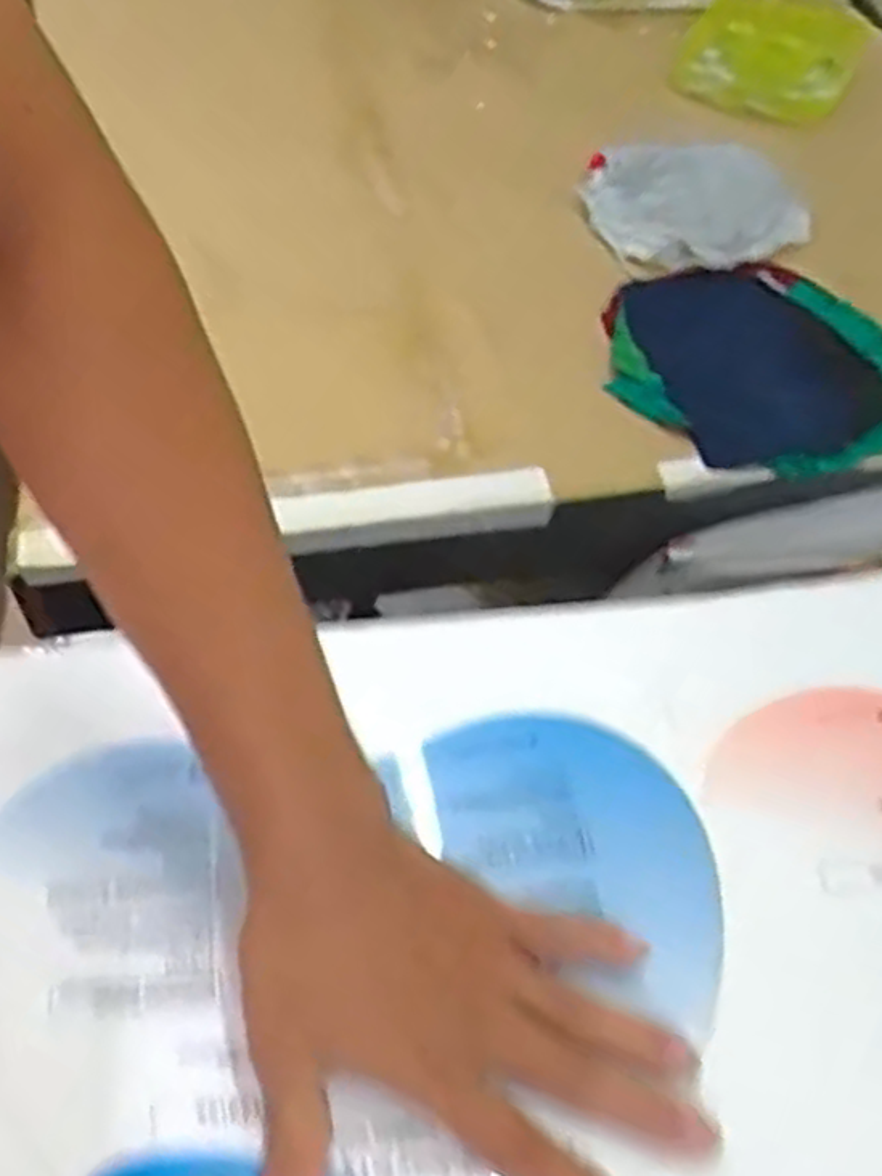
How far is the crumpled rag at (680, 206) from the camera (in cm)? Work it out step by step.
Edge pixels: (583, 211), (801, 196)
Physical size ≈ 15.4 cm
Apparent size = √((801 − 583)² + (211 − 196)²) = 219 px
Focal length ≈ 1010 px
Depth = focal length × physical size ÷ apparent size = 1010 × 15.4 ÷ 219 = 71.0 cm
